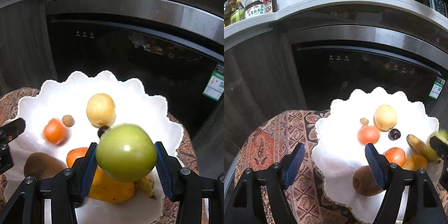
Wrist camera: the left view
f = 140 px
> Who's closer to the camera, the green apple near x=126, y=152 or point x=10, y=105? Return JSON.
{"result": "green apple near x=126, y=152"}
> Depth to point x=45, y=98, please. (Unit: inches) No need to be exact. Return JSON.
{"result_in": 10}
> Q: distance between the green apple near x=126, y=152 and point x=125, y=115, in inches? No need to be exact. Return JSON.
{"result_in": 7}
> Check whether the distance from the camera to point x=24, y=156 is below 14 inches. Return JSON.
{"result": true}
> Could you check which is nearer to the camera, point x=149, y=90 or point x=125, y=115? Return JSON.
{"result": "point x=125, y=115"}
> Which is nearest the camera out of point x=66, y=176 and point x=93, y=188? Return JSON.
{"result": "point x=66, y=176"}
